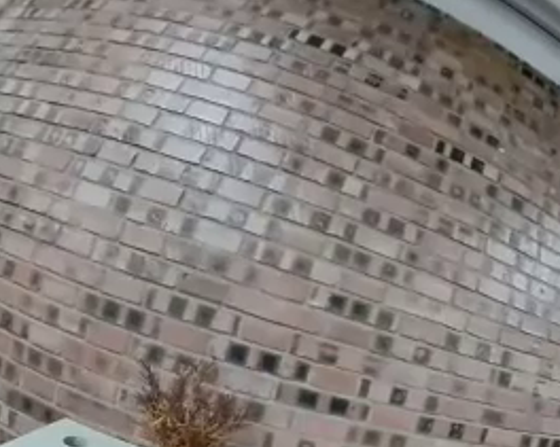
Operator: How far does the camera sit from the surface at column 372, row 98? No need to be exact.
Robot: 37 in.
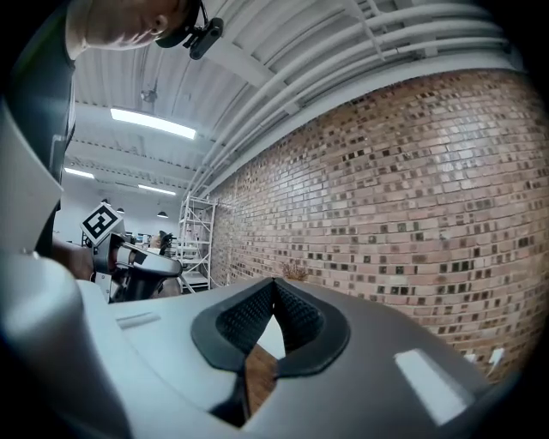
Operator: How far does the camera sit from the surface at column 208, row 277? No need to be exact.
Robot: 92 in.
